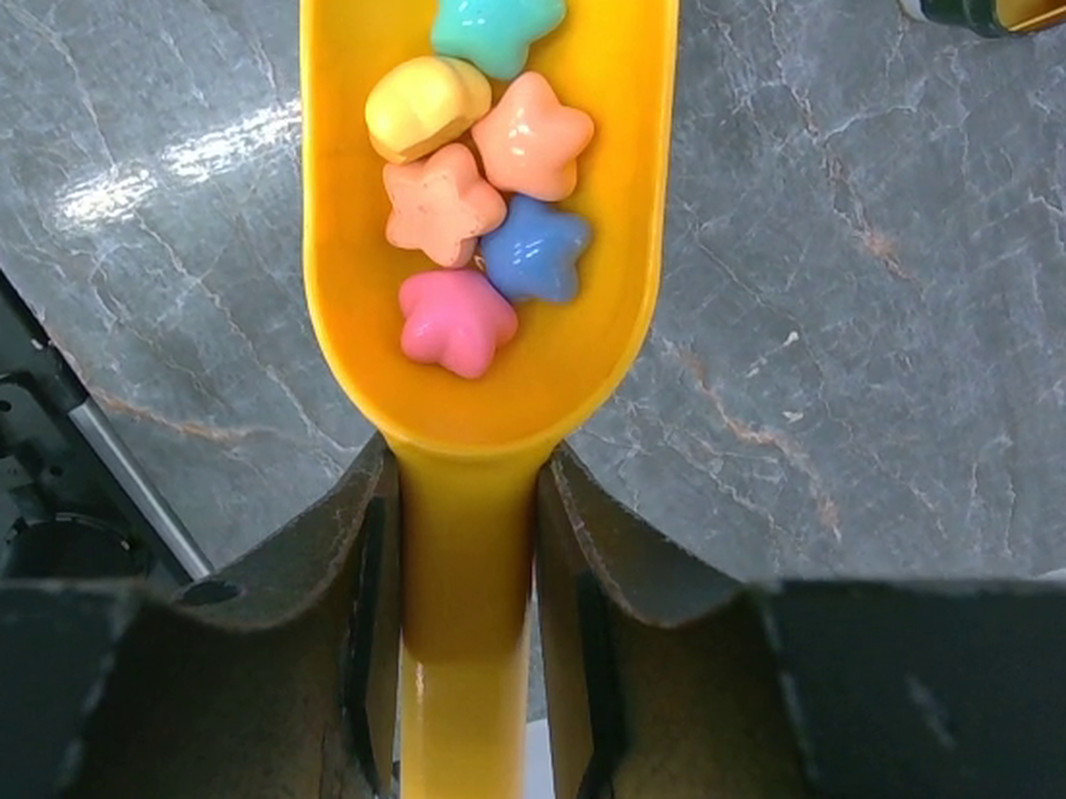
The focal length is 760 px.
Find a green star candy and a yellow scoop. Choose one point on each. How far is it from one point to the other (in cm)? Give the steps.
Green star candy: pixel (496, 6), depth ≈ 12.0 cm
Yellow scoop: pixel (471, 442), depth ≈ 11.8 cm
Gap across the image ≈ 6.9 cm
Depth gap = 12.0 − 11.8 = 0.2 cm
Total distance = √(gap across the image² + depth gap²) = √(6.9² + 0.2²) = 6.9 cm
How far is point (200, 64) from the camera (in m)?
0.287
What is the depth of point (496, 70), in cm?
12.6
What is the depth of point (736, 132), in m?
0.316
